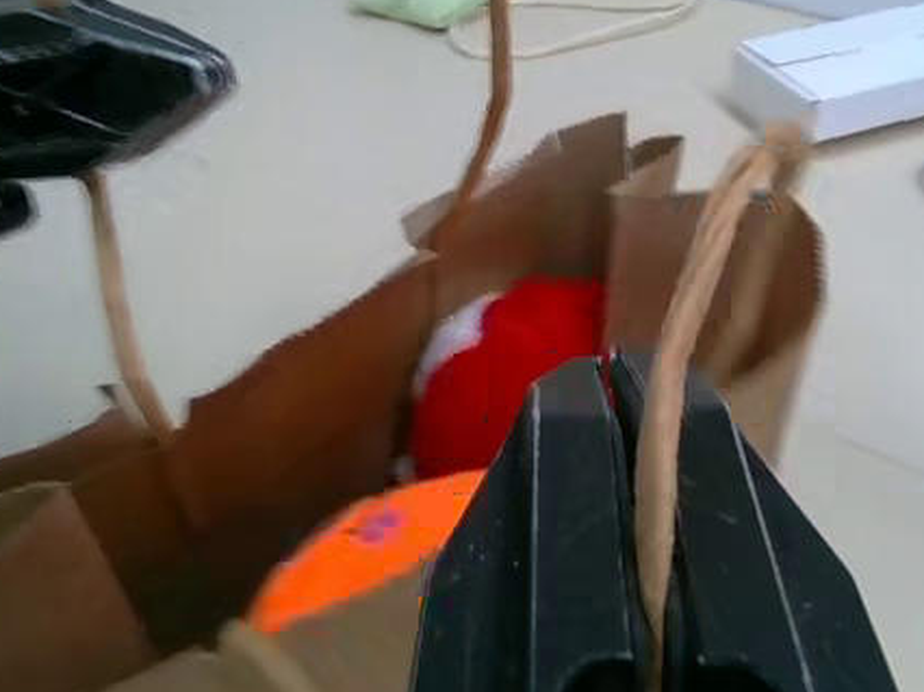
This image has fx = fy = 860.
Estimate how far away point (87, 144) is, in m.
0.160
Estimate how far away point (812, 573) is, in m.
0.062
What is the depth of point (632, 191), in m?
0.258
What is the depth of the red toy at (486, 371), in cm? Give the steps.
Physical size ≈ 7.6 cm
Edges: (410, 448), (578, 280)
Size in the image = sqrt((578 - 410)^2 + (448 - 280)^2) = 238 px
Distance from the camera = focal length * physical size / size in the image = 860 * 7.6 / 238 = 27.5 cm
